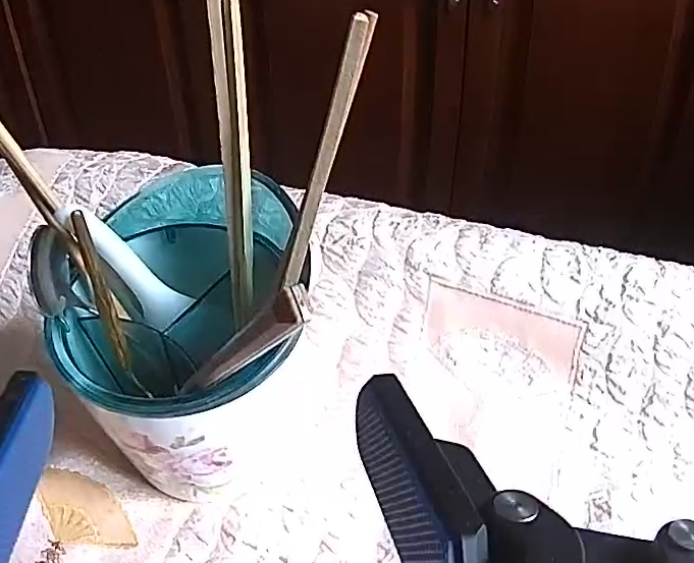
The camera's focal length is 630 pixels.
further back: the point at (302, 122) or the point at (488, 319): point at (302, 122)
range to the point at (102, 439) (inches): 13
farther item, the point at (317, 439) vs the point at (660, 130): point at (660, 130)
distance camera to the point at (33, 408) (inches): 4
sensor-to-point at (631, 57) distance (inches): 31
